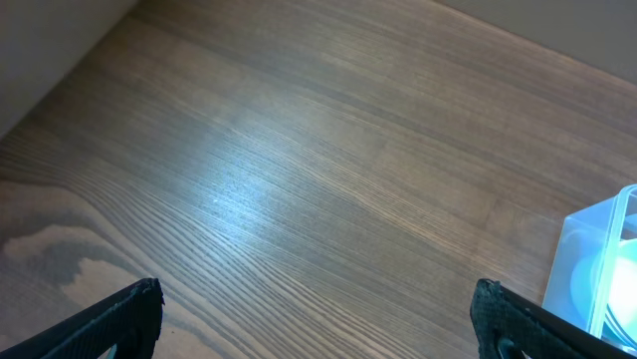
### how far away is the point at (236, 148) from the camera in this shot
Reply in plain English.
44.5 cm or so.

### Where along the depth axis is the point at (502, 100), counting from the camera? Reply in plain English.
Depth: 47.9 cm.

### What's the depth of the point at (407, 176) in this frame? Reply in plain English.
I'd estimate 43.6 cm.

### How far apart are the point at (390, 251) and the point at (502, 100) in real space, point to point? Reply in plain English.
Best guess: 28.9 cm.

